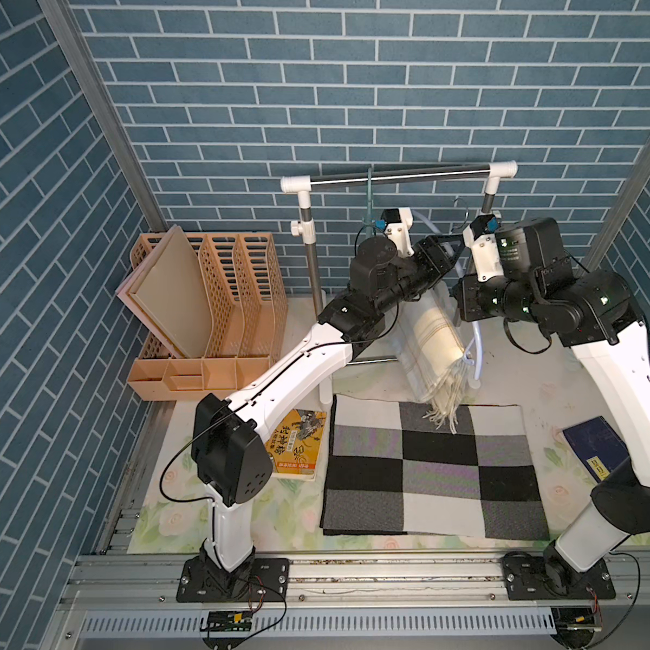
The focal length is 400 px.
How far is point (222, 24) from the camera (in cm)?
73.9
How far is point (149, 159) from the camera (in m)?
0.933
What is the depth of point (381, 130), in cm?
88.4
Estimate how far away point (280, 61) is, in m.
0.788
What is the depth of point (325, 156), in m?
0.930
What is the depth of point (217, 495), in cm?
52.7
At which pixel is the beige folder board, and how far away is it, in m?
(169, 286), 0.949 m
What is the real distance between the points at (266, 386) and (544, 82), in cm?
81.2
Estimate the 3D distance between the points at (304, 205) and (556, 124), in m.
0.592
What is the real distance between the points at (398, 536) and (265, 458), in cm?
44.5
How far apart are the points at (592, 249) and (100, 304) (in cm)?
123.8
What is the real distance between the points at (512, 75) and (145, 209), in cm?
89.7
